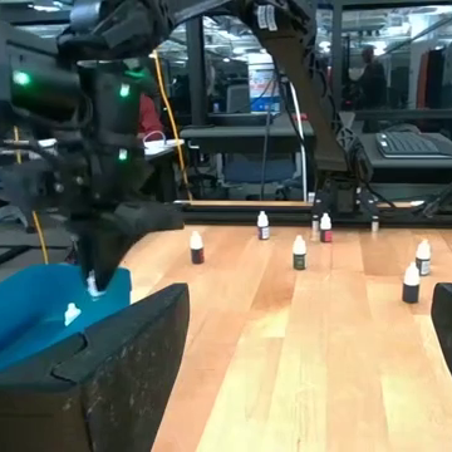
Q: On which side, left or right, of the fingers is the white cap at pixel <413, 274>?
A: That's right.
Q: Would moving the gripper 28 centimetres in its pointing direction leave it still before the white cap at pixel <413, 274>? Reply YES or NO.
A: YES
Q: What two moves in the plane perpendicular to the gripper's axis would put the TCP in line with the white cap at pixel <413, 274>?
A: It's 15.3 centimetres to the right and 16.4 centimetres down.
